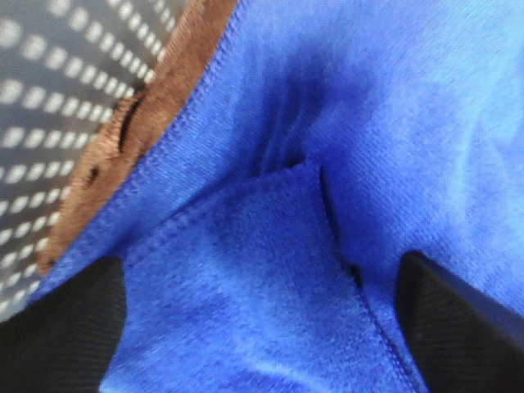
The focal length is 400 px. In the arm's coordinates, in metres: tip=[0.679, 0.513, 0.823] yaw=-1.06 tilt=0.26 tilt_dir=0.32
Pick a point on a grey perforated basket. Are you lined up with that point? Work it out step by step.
Grey perforated basket: pixel (75, 55)
Going straight down, the gripper lands at: (258, 278)
Offset right in the picture ≈ -0.048 m
Offset up in the picture ≈ 0.064 m
Picture right, in the arm's axes = (cos(yaw), sin(yaw)) = (cos(-1.06), sin(-1.06)) = (0.489, -0.872)
Picture up, in the arm's axes = (-sin(yaw), cos(yaw)) = (0.872, 0.489)
Move = offset right × picture right + offset up × picture up = -0.048 × (0.489, -0.872) + 0.064 × (0.872, 0.489) = (0.032, 0.073) m
Target = tip + move = (0.679, 0.513) + (0.032, 0.073) = (0.711, 0.586) m
Length of the move = √(0.032² + 0.073²) = 0.080 m
Lined up (within 0.02 m)? 0.080 ≥ 0.02, so no
